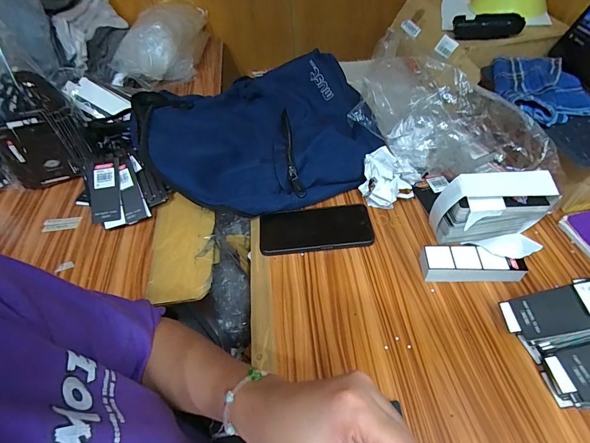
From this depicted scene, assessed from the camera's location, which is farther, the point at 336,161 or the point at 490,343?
the point at 336,161

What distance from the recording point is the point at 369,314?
424mm

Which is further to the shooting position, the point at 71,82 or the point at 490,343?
the point at 71,82

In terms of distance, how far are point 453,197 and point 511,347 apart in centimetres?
19.0

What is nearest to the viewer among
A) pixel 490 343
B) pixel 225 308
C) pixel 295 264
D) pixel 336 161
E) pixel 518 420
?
pixel 518 420

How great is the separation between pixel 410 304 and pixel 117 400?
337 millimetres

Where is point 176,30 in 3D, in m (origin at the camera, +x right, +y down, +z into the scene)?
(-0.274, -0.440, 0.758)

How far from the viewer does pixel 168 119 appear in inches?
23.89

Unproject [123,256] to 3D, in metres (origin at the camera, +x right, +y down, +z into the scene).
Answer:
(-0.273, 0.056, 0.524)

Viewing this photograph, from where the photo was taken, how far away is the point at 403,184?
0.518 m

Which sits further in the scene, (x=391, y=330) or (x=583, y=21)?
(x=583, y=21)

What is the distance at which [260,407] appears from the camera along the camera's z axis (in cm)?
21.9

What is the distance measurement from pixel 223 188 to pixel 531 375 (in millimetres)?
478

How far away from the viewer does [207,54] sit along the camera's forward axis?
3.104 ft

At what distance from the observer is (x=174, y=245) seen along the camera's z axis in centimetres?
52.1

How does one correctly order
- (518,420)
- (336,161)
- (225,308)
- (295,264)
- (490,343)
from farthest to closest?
1. (225,308)
2. (336,161)
3. (295,264)
4. (490,343)
5. (518,420)

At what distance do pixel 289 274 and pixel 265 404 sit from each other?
0.259 meters

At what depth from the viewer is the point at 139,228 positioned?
55.0cm

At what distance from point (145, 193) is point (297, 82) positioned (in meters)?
0.357

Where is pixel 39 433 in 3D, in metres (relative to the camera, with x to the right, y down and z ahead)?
(-0.139, 0.116, 0.180)

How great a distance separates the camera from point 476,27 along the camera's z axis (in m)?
0.603

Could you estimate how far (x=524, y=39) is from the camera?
581 mm

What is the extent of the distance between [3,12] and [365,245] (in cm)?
77.5
